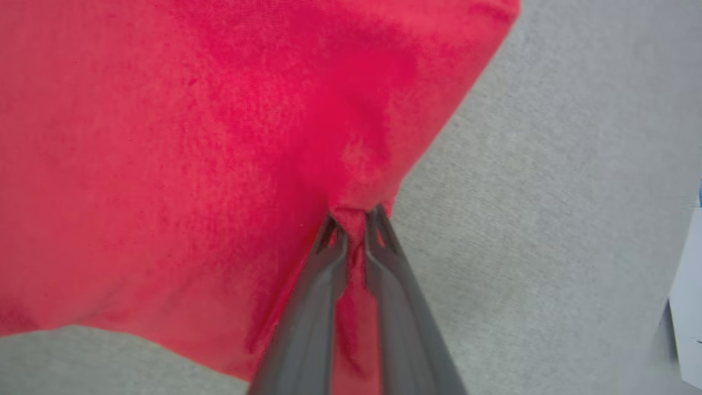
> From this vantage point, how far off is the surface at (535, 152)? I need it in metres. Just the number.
0.175
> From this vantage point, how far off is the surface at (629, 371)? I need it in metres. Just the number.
0.222
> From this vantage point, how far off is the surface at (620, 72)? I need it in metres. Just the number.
0.195
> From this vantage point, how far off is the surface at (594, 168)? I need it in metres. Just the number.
0.190
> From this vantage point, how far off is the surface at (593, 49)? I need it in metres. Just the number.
0.187
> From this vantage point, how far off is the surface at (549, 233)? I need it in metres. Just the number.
0.182
